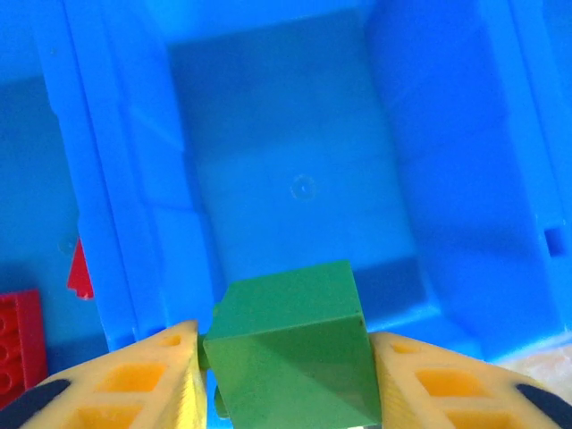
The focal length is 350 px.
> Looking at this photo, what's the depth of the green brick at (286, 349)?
The camera is 7.8 centimeters from the green brick at (286, 349).
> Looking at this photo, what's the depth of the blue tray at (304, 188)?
The camera is 22.9 centimeters from the blue tray at (304, 188).
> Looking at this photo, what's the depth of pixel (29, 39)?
The camera is 18.8 centimeters from pixel (29, 39).
